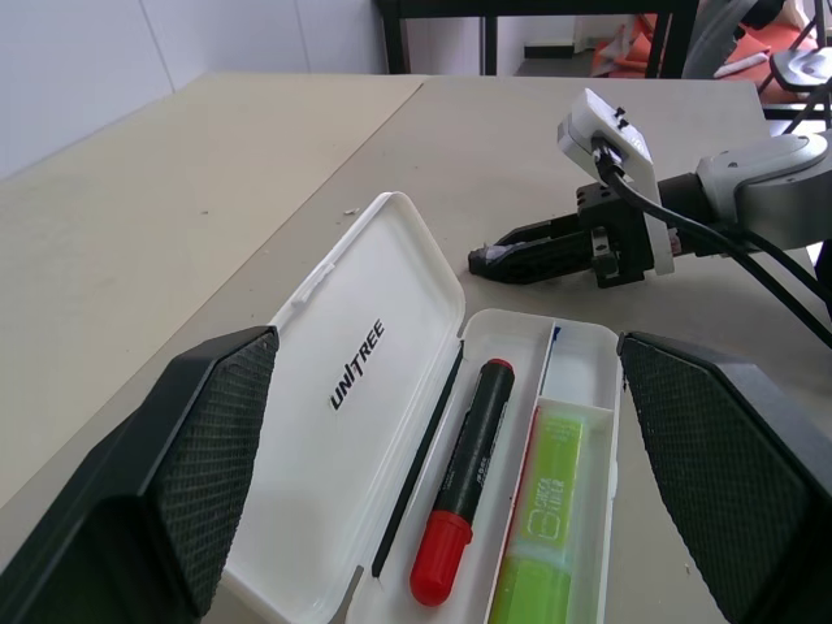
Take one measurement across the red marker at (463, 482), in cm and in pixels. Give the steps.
True size: about 1.7 cm
Endpoints: (444, 476), (481, 488)
Size in pixels = sqrt((481 - 444)^2 + (488 - 476)^2) = 39 px
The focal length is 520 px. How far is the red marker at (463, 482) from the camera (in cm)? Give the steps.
Depth = focal length * true size / size in pixels = 520 * 1.7 / 39 = 22.7 cm
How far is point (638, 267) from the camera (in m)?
0.300
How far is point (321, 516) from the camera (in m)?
0.199
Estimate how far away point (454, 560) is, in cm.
20.2
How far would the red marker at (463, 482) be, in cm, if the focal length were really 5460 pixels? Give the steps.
Depth = focal length * true size / size in pixels = 5460 * 1.7 / 39 = 238.0 cm
